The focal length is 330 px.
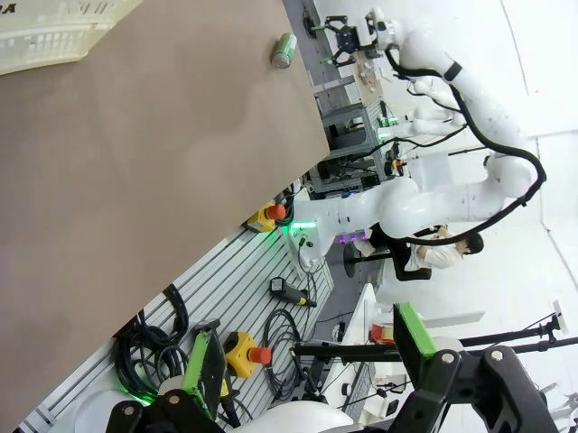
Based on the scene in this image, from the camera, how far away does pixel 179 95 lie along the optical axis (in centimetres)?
47.7

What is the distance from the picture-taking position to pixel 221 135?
0.568 m

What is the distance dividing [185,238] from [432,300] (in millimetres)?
3341

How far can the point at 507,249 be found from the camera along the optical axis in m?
3.355

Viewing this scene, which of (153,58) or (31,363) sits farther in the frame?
(153,58)

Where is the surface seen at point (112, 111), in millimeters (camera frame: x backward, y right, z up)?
(-369, -245, 164)

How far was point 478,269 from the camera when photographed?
335.3cm

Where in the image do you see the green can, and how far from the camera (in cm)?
(284, 50), 73.7 cm

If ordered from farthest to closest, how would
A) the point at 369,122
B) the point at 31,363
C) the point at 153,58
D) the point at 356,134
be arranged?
the point at 356,134 → the point at 369,122 → the point at 153,58 → the point at 31,363

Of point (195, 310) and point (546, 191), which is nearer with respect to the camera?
point (195, 310)

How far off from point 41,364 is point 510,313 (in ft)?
10.980

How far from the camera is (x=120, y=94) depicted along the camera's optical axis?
0.379 meters

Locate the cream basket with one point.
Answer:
[54, 31]

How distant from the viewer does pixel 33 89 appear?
26.4 centimetres

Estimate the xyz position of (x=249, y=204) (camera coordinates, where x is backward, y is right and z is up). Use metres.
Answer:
(-0.632, -0.089, 0.058)

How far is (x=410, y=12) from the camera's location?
2.973m

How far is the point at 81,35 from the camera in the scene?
0.258 m

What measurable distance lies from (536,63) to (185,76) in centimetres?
388.7

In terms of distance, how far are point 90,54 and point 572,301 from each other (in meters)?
3.583
